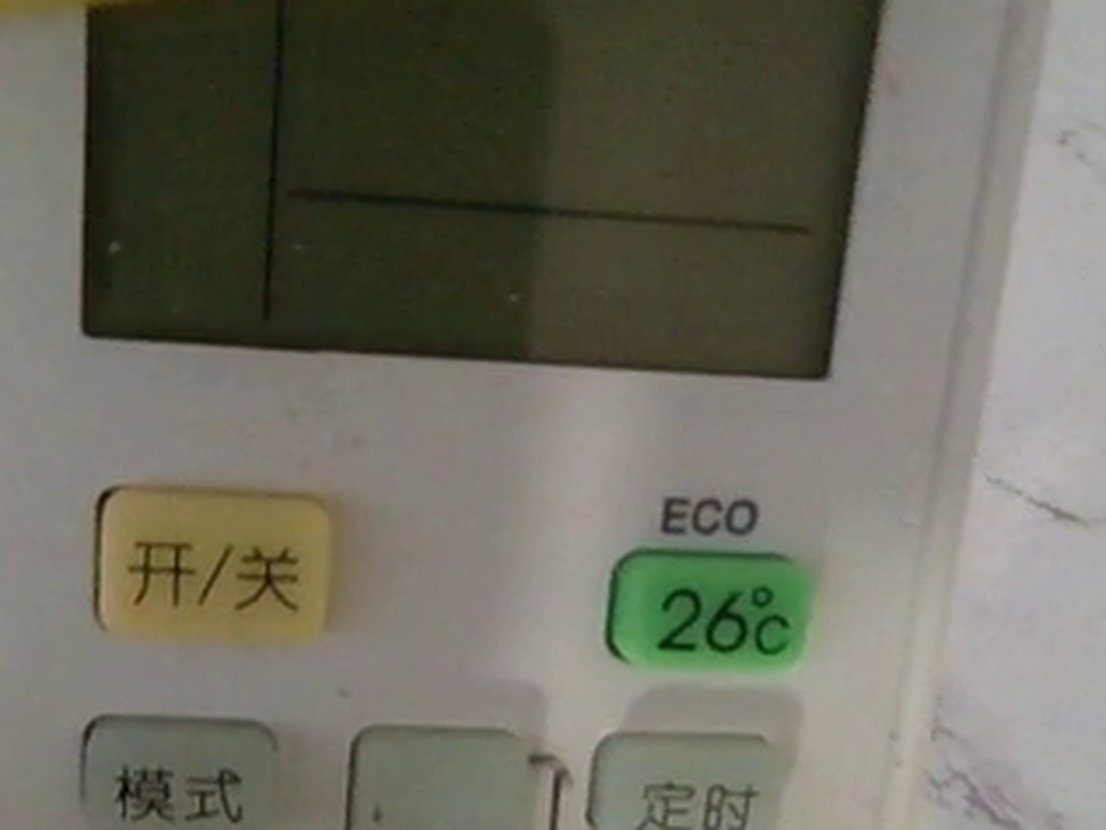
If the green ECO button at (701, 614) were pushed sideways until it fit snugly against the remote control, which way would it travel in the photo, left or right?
Left
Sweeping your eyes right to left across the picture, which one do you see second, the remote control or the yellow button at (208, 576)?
The yellow button
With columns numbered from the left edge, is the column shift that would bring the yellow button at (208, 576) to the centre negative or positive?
Positive
